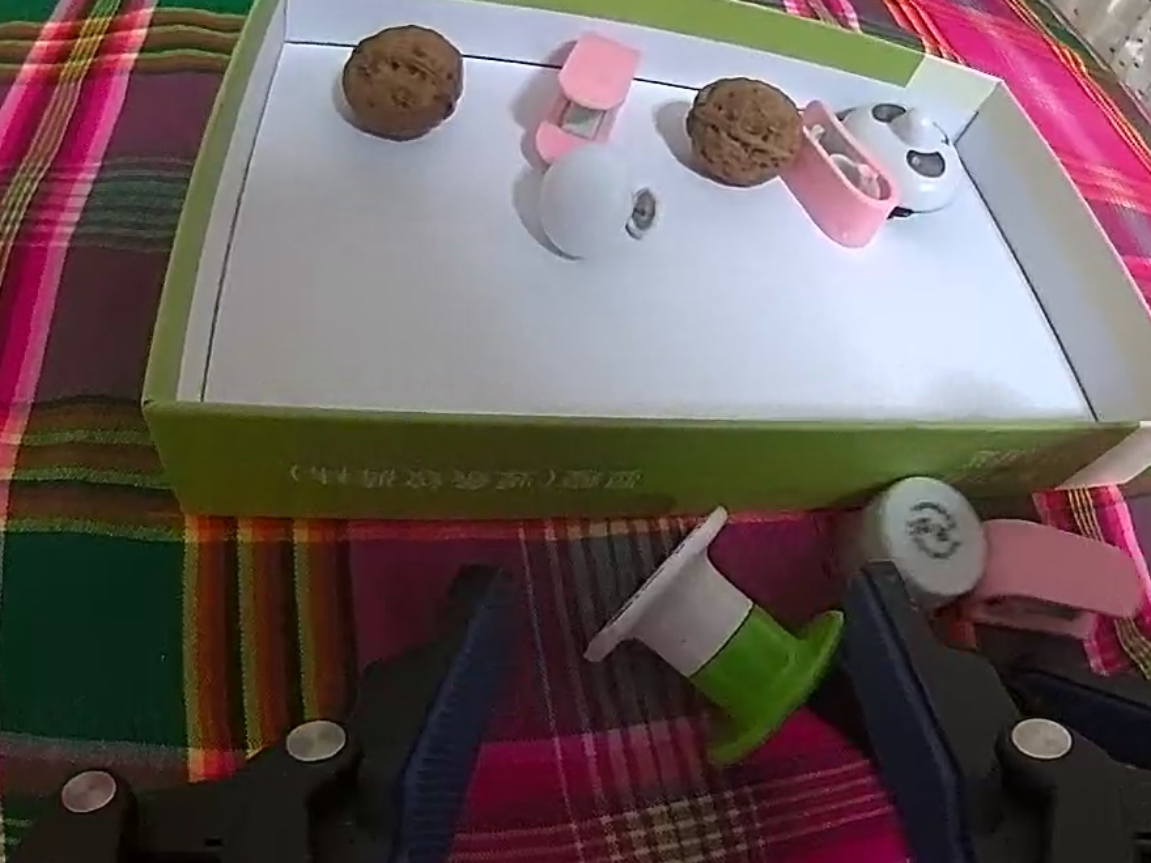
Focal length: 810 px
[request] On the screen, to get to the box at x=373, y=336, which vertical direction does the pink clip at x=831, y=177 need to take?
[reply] down
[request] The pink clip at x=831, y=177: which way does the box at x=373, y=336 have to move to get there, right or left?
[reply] right
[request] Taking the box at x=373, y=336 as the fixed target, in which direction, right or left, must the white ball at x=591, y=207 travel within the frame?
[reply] left
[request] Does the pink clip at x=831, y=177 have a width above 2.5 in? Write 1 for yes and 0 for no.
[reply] 0
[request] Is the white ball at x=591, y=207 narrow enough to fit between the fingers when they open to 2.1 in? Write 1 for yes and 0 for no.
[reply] 1
